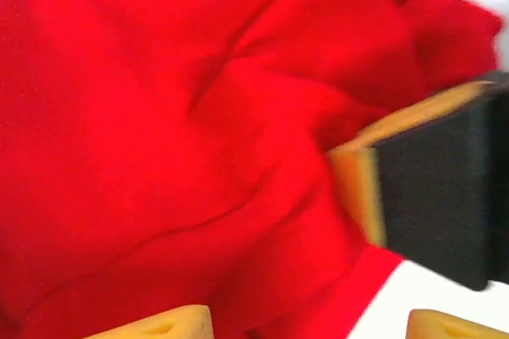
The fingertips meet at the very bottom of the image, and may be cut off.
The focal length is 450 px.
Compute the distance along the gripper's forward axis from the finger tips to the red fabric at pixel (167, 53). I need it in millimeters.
120
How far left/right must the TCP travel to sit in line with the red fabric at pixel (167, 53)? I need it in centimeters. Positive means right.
-6.0
